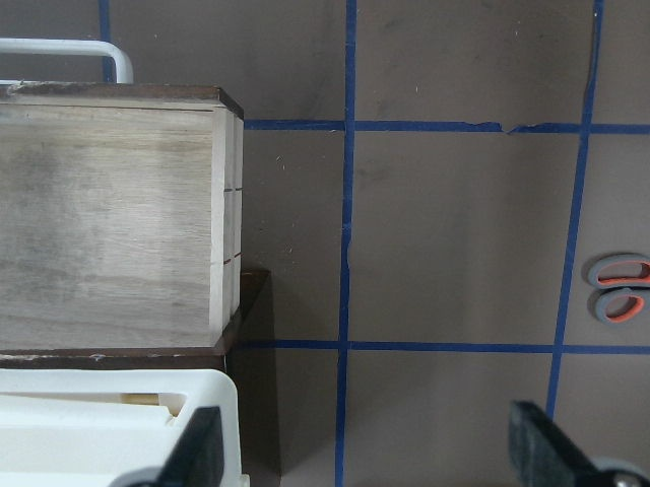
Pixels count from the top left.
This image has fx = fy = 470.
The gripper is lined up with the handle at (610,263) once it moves 286 millimetres right and 3 millimetres up.
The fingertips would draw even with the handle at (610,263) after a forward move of 343 millimetres.
